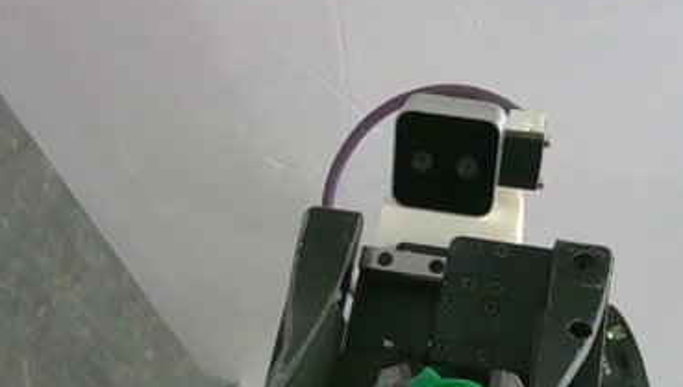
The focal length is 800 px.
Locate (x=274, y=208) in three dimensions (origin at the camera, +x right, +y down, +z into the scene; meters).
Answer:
(-0.057, 0.015, 0.753)

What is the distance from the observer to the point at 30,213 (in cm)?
65.1

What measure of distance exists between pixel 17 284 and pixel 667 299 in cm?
56.8

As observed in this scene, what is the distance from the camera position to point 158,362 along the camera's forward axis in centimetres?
69.6

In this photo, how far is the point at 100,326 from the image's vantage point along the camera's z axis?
2.131ft

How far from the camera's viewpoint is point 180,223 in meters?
0.761

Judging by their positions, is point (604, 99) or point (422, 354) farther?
point (604, 99)

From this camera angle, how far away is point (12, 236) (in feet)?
2.009

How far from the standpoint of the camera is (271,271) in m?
0.769

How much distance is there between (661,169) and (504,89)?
0.167m

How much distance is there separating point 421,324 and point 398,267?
0.024m

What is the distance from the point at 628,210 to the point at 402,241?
485 mm

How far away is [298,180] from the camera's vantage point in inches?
29.32

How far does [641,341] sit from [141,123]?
1.692 ft

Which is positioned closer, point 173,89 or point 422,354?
point 422,354

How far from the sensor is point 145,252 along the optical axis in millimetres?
769

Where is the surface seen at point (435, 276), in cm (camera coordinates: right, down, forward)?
(3.6, 3.1, 29.9)

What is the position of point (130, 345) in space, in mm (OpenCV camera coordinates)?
(-168, 124, 671)

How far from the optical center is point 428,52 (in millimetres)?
708

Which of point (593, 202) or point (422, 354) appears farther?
point (593, 202)

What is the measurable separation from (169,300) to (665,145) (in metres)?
0.483
